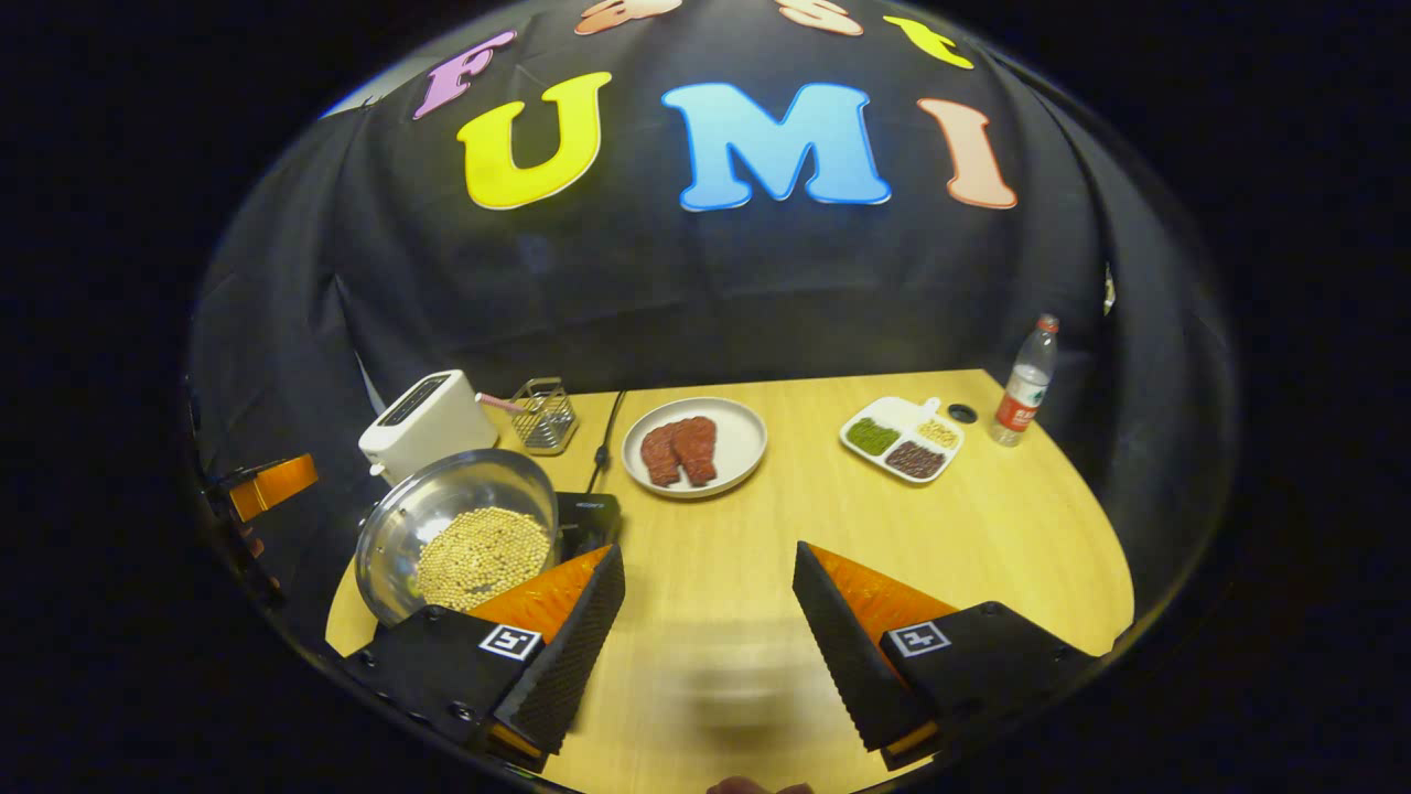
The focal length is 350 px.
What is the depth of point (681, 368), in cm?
68.6
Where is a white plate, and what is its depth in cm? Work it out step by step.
Location: (742, 437)
Opposite edges: (622, 447), (764, 447)
Size in pixels = 764 − 622 = 142 px
Physical size ≈ 21.0 cm
Depth = focal length × physical size / size in pixels = 350 × 21.0 / 142 = 51.8 cm
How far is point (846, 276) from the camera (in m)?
0.550
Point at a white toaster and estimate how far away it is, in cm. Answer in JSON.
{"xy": [433, 426], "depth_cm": 42.9}
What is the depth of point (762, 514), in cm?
40.5
